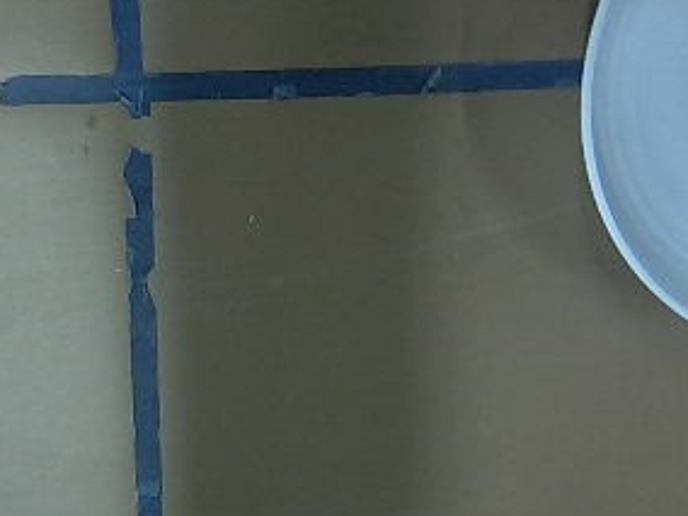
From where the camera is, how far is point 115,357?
415 mm

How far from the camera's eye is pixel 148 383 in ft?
1.38

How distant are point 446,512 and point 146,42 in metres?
0.22

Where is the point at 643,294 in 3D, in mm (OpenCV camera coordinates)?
(111, 14, 442)

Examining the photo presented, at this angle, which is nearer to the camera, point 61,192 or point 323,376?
point 61,192

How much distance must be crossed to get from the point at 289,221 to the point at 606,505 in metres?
0.18

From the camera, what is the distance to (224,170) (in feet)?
1.32

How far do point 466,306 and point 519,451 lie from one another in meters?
0.07

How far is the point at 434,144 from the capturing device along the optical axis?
1.350ft

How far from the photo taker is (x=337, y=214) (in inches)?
16.26

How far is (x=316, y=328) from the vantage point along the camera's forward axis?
0.42 metres

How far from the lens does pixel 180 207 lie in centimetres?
40.3

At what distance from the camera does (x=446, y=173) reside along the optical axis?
1.363 ft

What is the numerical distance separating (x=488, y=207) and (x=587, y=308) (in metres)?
0.06

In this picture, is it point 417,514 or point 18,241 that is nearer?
point 18,241

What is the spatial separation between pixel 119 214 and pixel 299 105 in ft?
0.25

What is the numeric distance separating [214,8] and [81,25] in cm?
4.6

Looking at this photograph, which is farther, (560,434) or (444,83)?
(560,434)

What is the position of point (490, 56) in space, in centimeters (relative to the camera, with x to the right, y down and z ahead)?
(5.1, -7.0, 40.6)

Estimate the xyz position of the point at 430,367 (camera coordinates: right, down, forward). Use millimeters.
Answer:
(32, 42, 436)

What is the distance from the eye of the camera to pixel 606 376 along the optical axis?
17.67 inches
